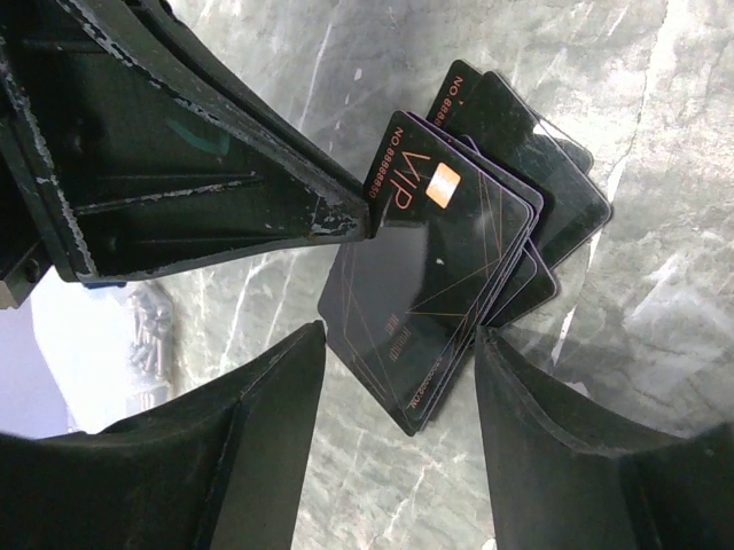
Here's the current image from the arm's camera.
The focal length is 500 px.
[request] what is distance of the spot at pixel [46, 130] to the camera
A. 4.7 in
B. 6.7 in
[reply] A
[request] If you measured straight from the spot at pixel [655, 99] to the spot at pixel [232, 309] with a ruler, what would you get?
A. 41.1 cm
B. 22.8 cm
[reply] B
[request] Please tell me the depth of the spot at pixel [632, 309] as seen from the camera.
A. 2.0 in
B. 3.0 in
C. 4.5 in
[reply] C
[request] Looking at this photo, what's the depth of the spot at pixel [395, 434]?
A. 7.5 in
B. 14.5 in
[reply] A
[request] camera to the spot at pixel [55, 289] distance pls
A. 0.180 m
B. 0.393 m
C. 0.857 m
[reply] B
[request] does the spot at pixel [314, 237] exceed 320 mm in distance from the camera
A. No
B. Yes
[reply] A
